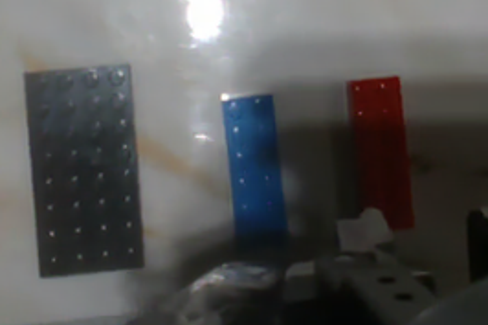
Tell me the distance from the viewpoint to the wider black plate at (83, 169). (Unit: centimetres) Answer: 26.0 centimetres
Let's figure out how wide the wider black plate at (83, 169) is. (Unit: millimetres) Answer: 33 millimetres
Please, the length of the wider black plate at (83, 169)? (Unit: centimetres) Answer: 6.4 centimetres
